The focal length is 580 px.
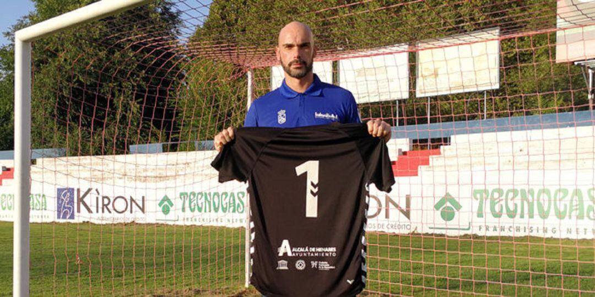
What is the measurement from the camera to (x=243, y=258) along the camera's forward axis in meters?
8.57

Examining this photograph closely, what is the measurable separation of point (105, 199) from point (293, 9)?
11810 mm

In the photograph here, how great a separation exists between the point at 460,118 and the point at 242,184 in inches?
463

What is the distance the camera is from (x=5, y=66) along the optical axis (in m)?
31.9

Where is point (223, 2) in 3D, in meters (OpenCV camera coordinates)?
(-0.68, -1.35, 5.33)

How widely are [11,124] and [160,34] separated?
31337 millimetres

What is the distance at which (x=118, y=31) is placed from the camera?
5883mm

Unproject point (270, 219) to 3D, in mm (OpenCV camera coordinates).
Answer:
(-121, 315, 2564)

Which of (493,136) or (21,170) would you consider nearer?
(21,170)

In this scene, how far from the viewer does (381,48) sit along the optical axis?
6770 mm

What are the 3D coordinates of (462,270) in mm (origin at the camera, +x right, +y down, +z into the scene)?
(2112, 1558, 7395)

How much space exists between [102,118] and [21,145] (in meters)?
16.0

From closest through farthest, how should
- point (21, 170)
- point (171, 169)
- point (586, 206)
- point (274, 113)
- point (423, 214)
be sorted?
point (274, 113) < point (21, 170) < point (586, 206) < point (423, 214) < point (171, 169)

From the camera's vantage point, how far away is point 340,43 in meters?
6.50

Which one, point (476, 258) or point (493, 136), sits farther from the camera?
point (493, 136)

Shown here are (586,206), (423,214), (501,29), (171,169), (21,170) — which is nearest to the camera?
(21,170)

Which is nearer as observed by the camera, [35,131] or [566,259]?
[566,259]

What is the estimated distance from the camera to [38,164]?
1883cm

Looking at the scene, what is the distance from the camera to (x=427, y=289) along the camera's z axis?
616 centimetres

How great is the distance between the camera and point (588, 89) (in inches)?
317

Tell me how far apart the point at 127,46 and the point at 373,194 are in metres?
7.02

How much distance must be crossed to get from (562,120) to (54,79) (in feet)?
36.8

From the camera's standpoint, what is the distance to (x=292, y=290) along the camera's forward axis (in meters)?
2.47
